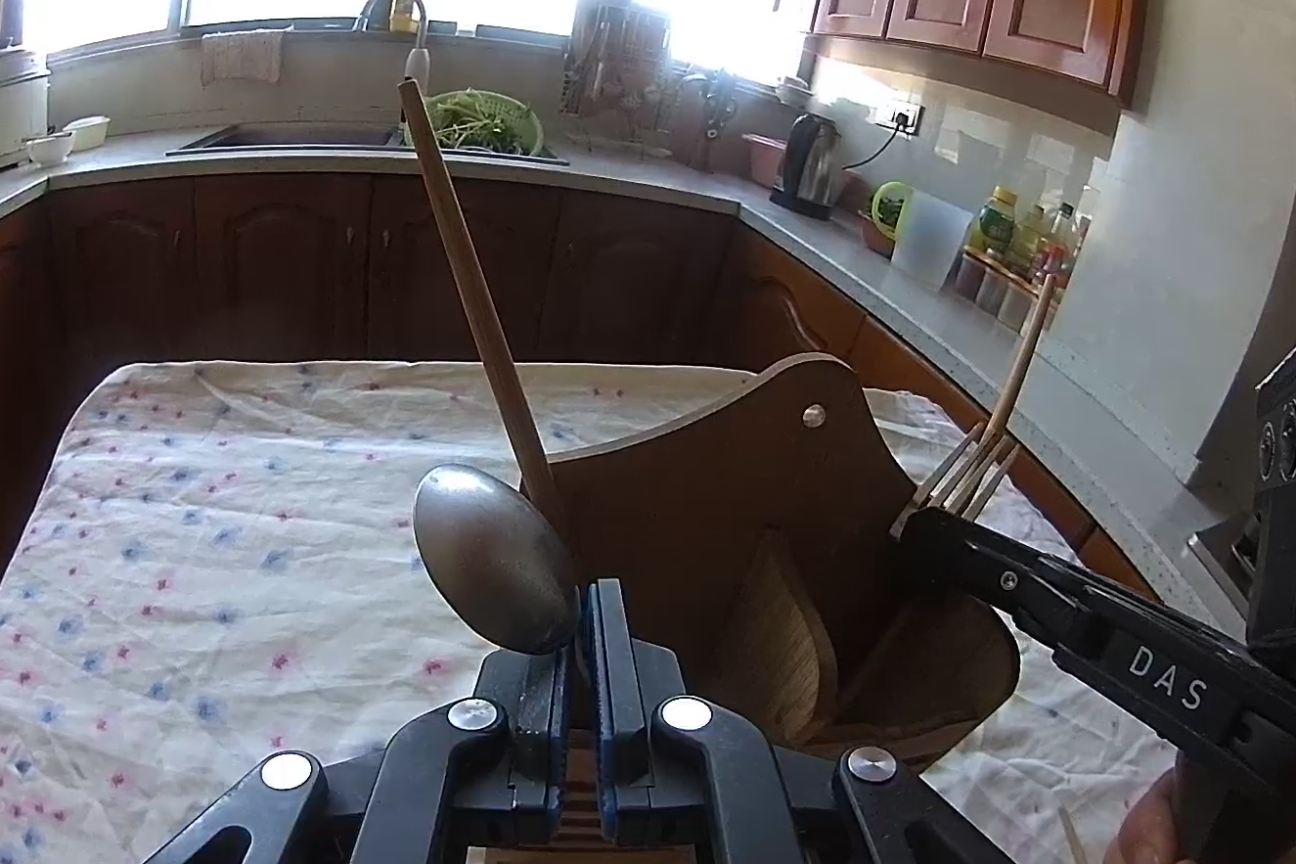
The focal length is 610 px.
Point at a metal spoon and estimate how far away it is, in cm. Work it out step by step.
Position in the image: (500, 564)
Edges: (427, 474), (564, 643)
Apparent size = sqrt((564 - 427)**2 + (643 - 474)**2) = 218 px
Physical size ~ 3.5 cm
Distance from the camera = focal length * physical size / apparent size = 610 * 3.5 / 218 = 9.8 cm
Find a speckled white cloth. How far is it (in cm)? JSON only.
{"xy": [217, 590], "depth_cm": 26.0}
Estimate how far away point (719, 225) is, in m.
1.147
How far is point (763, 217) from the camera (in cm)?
104.8
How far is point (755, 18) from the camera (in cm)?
141.0
